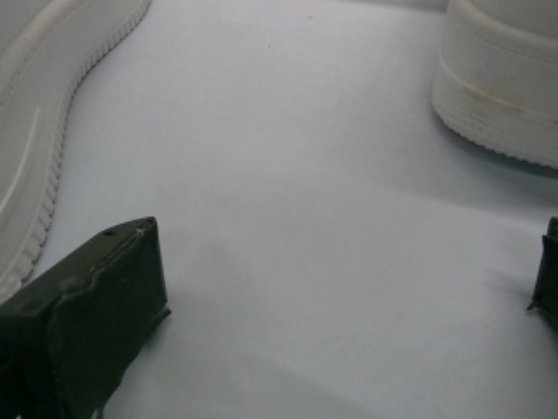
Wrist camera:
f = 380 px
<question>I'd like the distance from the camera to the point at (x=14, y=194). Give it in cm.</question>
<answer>Approx. 10.3 centimeters.</answer>
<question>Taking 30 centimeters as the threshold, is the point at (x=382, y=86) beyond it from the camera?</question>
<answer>Nope.</answer>
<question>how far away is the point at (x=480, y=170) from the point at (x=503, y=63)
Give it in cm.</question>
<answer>Approx. 3.5 centimeters.</answer>
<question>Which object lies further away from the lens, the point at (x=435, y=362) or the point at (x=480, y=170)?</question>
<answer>The point at (x=480, y=170).</answer>
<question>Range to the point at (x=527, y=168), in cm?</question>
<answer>Approx. 12.2 centimeters.</answer>
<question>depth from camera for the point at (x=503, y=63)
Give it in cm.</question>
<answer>Approx. 10.2 centimeters.</answer>
